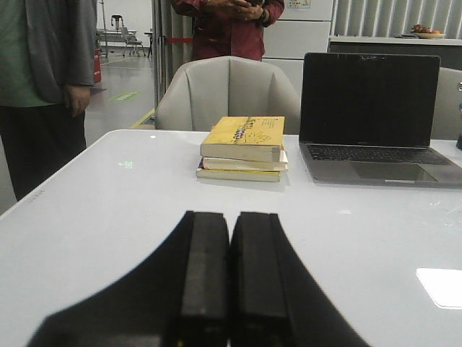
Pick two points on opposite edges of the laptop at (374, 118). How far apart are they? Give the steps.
Actual size ≈ 29.6 cm
Opposite edges: (300, 116), (431, 121)
Size in pixels = sqrt((431 - 300)^2 + (121 - 116)^2) = 131 px
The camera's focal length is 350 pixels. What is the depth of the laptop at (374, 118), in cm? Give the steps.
Depth = focal length * actual size / size in pixels = 350 * 29.6 / 131 = 79.1 cm
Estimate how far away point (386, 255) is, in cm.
44.5
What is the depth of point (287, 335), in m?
0.07
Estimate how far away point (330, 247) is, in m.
0.46
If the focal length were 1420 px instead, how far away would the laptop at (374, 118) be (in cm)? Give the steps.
Depth = focal length * actual size / size in pixels = 1420 * 29.6 / 131 = 320.9 cm
